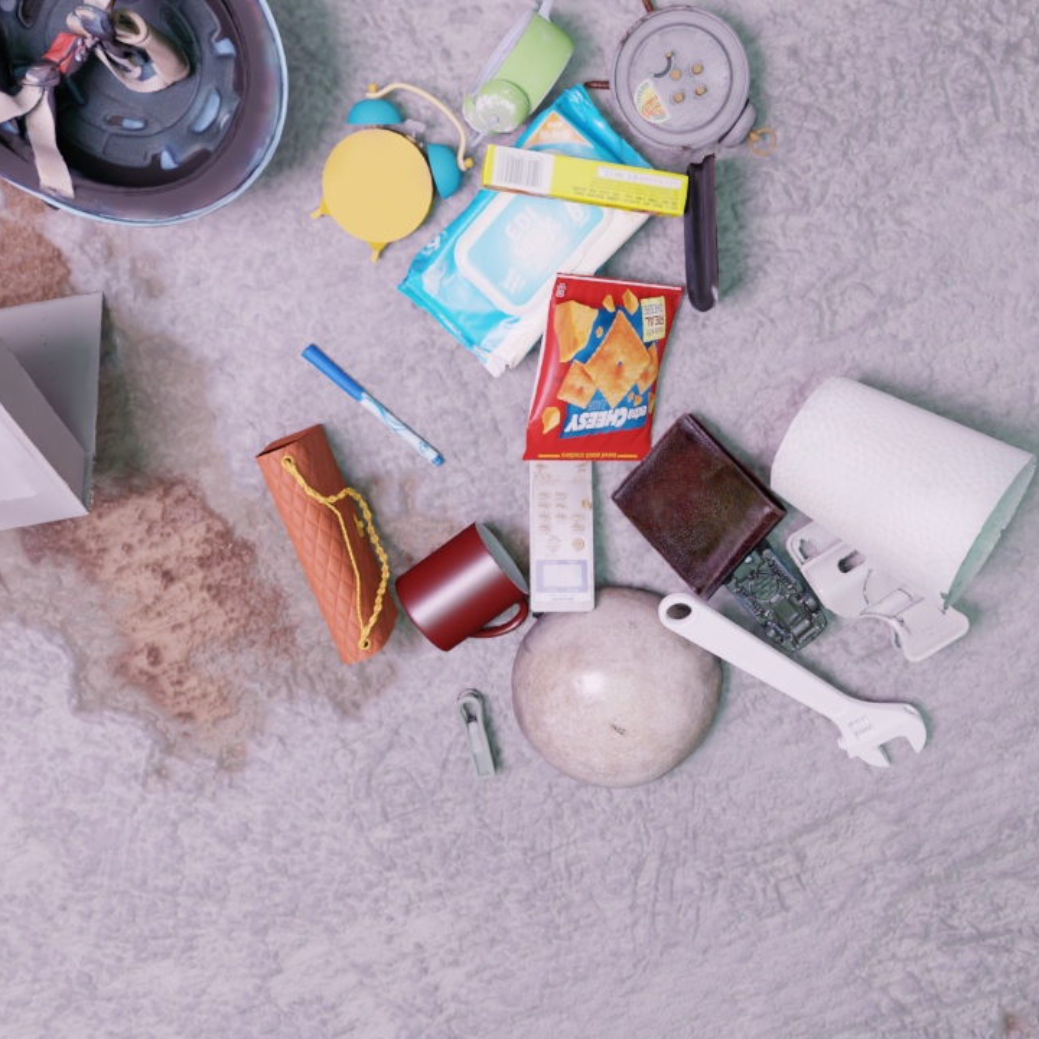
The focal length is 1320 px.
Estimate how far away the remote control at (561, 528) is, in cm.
107.0
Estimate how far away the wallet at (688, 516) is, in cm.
105.6
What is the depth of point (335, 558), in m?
1.012
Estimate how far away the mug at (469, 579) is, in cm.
108.1
